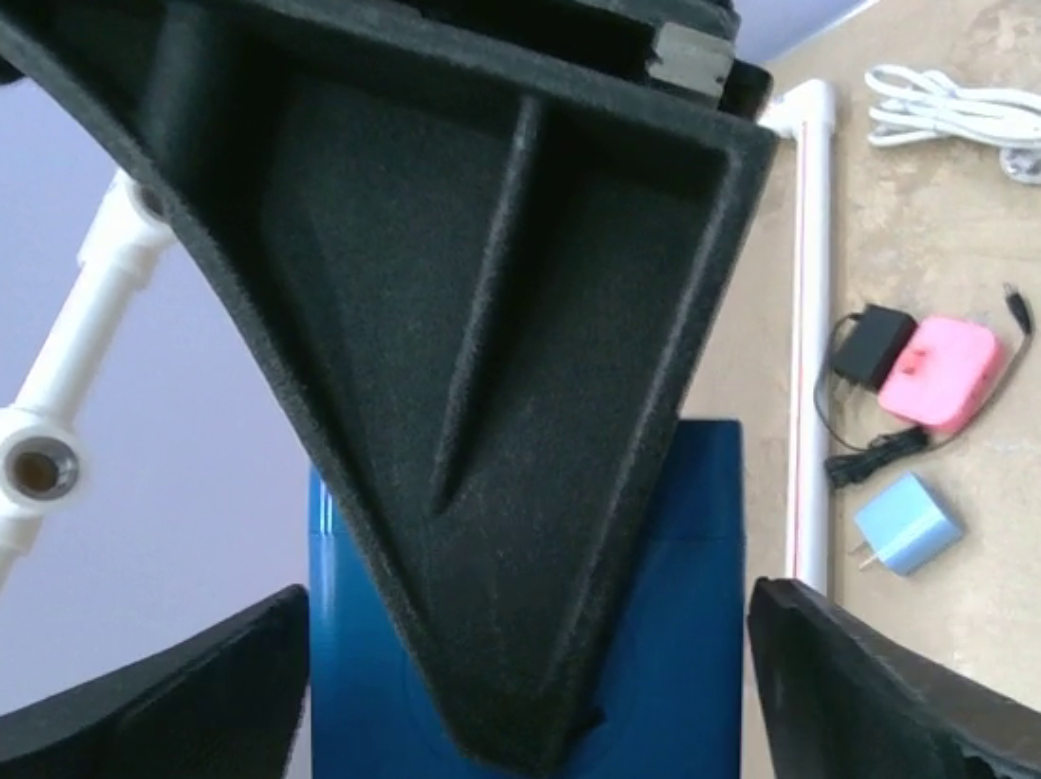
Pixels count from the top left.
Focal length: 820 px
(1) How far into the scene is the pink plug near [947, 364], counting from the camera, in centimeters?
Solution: 47.8 centimeters
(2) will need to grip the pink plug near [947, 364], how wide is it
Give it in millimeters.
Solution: 57 millimeters
